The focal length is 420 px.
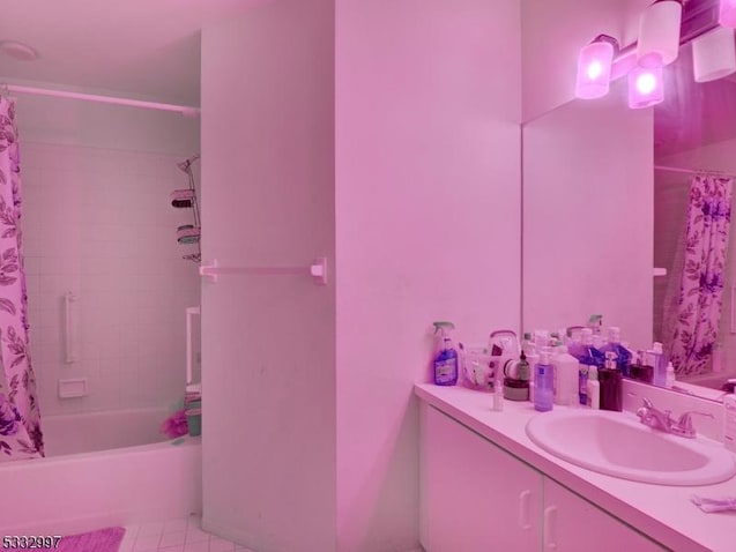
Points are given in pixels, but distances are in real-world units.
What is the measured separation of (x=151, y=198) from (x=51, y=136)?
625 millimetres

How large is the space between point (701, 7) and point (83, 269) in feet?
10.2

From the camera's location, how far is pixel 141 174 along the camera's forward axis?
271cm

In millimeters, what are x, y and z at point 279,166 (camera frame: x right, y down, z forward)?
(-351, -431, 1642)

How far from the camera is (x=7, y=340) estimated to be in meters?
1.91

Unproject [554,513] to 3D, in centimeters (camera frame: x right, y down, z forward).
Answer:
(44, 56, 97)

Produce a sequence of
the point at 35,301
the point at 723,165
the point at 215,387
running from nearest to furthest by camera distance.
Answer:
the point at 723,165 < the point at 215,387 < the point at 35,301

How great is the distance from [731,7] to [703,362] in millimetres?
919

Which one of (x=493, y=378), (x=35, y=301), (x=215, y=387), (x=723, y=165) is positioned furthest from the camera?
(x=35, y=301)

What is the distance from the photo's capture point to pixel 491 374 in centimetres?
154

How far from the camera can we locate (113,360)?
8.65ft

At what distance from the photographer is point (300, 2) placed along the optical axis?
1.57m

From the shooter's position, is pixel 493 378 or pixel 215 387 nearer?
pixel 493 378

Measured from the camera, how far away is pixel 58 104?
2489mm

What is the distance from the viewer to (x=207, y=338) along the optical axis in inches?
75.9

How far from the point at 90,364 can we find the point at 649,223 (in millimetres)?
2989

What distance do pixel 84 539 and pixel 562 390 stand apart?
2085 millimetres

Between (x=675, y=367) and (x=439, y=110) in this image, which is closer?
(x=675, y=367)

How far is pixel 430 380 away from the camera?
162 cm

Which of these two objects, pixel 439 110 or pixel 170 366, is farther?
pixel 170 366

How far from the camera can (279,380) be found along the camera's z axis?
166cm

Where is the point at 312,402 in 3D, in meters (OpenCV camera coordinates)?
(-0.21, 0.47, 1.55)

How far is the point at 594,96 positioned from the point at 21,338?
2.63 m
